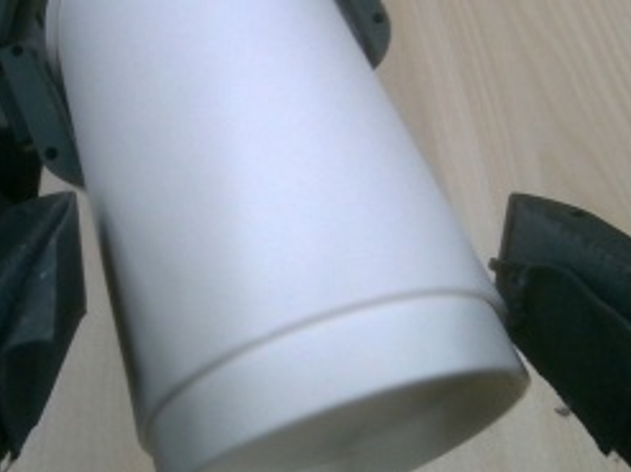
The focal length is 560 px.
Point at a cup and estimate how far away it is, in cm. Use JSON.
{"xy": [259, 195], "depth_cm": 7.1}
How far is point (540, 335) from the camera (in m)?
0.081
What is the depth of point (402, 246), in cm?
6.8
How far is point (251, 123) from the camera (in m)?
0.076
